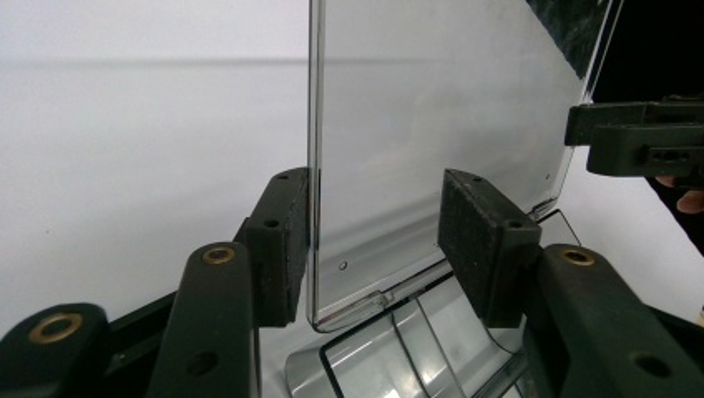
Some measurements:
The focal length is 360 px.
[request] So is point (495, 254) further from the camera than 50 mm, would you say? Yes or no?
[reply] yes
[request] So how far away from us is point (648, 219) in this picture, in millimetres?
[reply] Close to 394 mm.
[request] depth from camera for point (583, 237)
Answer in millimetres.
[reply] The camera is 310 mm from point (583, 237).
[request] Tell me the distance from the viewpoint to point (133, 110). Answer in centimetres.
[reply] About 16 cm.
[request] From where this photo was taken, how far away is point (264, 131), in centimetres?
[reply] 19 cm from the camera.
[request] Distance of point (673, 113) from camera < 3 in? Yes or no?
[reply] no
